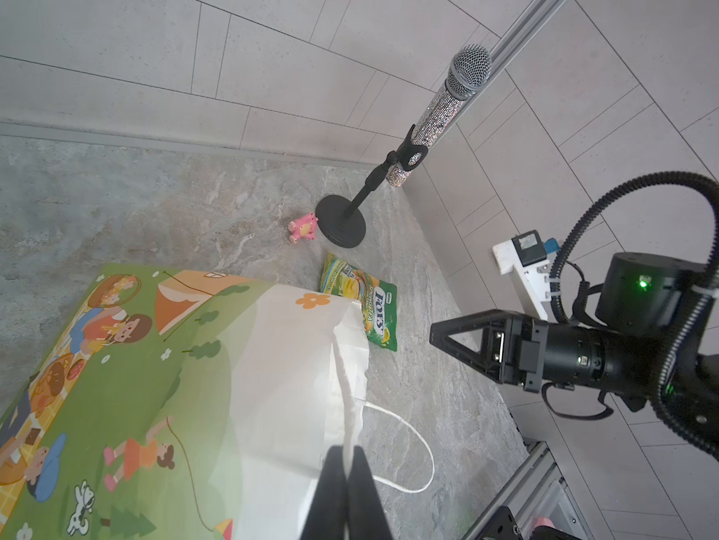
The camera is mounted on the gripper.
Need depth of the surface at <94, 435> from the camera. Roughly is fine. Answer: 7 inches
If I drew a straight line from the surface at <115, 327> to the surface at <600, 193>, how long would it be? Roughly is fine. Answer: 30 inches
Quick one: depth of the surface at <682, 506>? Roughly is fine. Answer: 21 inches
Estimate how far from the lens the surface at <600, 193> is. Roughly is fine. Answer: 23 inches
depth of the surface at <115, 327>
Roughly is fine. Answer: 10 inches
